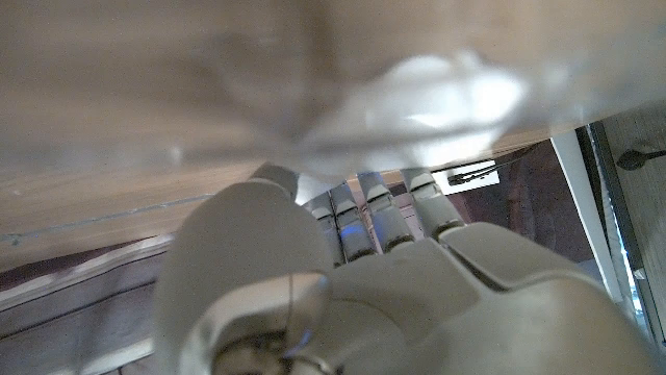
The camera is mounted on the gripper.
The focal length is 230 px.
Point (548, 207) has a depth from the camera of 550 millimeters.
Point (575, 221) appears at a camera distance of 544 millimeters.
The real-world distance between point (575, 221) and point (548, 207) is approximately 65 millimeters.
